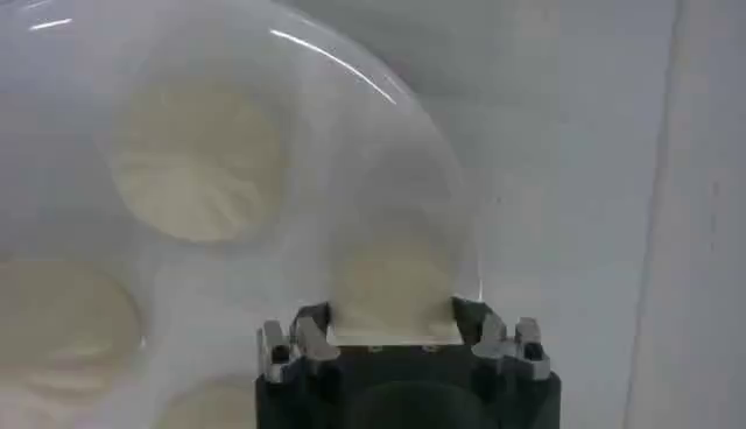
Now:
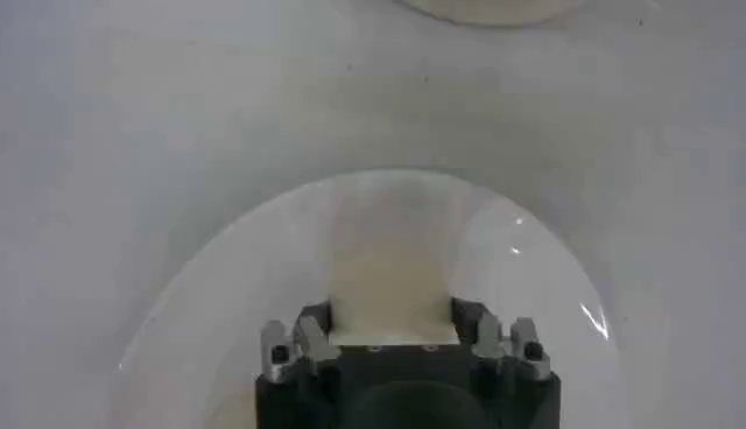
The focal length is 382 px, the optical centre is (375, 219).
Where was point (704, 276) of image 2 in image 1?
[581, 155]
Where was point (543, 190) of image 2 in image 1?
[404, 42]
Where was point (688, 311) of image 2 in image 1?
[562, 190]
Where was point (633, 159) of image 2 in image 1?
[510, 18]
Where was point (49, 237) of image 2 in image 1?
out of view
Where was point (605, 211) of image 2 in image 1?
[476, 74]
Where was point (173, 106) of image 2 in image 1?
out of view
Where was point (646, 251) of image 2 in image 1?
[520, 122]
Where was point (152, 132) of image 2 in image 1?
out of view
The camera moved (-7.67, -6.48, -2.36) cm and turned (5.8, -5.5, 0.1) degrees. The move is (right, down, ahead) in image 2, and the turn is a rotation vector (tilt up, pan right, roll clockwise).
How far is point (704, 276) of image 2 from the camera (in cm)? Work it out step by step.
Same point in image 1: (581, 155)
Lens distortion: small
With the camera's turn undone = (581, 155) rotated by (-5.8, 5.5, -0.1) degrees = (628, 191)
Disparity in y = 191 - 276 = -85 px
Pixels from centre = 191 - 219 = -28 px
Depth = (focal length * move down - pixels from centre * move ahead) / disparity = (382 * (-6.48) - (-28) * (-2.36)) / (-85) = (-2475.36 - 66.08) / (-85) = -2541.44 / (-85) = 29.9 cm
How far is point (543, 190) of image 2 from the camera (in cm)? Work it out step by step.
Same point in image 1: (404, 42)
Lens distortion: small
With the camera's turn undone = (404, 42) rotated by (-5.8, 5.5, -0.1) degrees = (439, 85)
Disparity in y = 85 - 190 = -105 px
Pixels from centre = 85 - 219 = -134 px
Depth = (focal length * move down - pixels from centre * move ahead) / disparity = (382 * (-6.48) - (-134) * (-2.36)) / (-105) = (-2475.36 - 316.24) / (-105) = -2791.6 / (-105) = 26.6 cm
